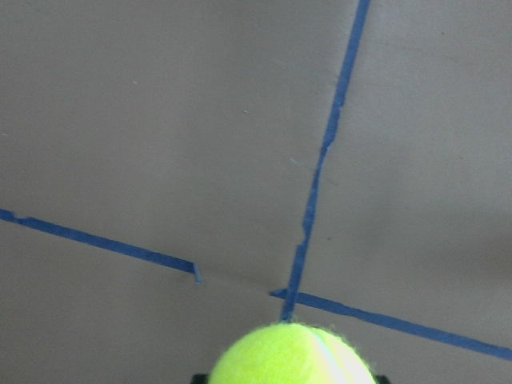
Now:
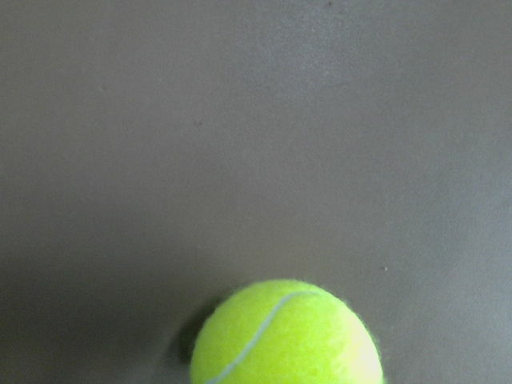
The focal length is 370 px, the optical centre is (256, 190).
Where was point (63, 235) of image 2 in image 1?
[467, 227]
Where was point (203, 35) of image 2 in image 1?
[494, 116]
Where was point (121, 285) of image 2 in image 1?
[502, 243]
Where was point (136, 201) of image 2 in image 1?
[494, 201]
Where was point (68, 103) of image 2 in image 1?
[448, 167]
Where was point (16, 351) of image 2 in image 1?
[466, 287]
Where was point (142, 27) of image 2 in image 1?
[466, 123]
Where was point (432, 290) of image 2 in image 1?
out of view
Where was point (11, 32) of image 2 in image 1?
[414, 146]
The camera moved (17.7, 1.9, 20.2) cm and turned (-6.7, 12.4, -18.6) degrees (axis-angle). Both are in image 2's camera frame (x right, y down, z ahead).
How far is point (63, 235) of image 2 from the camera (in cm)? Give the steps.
Same point in image 1: (467, 227)
Lens distortion: small
With the camera's turn undone = (467, 227) rotated by (6.7, -12.4, 18.6) degrees = (357, 230)
Shift in x = 357 − 63 = 294 px
Pixels from centre = 357 − 256 = 101 px
Depth = (focal length × move right − pixels from centre × move ahead) ÷ shift = (370 × 17.7 − 101 × 20.2) ÷ 294 = (6549 − 2040.2) ÷ 294 = 4508.8 ÷ 294 = 15.3 cm
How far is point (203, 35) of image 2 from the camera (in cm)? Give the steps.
Same point in image 1: (494, 116)
Lens distortion: small
With the camera's turn undone = (494, 116) rotated by (6.7, -12.4, 18.6) degrees = (413, 142)
Shift in x = 413 − 203 = 210 px
Pixels from centre = 413 − 256 = 157 px
Depth = (focal length × move right − pixels from centre × move ahead) ÷ shift = (370 × 17.7 − 157 × 20.2) ÷ 210 = (6549 − 3171.4) ÷ 210 = 3377.6 ÷ 210 = 16.1 cm
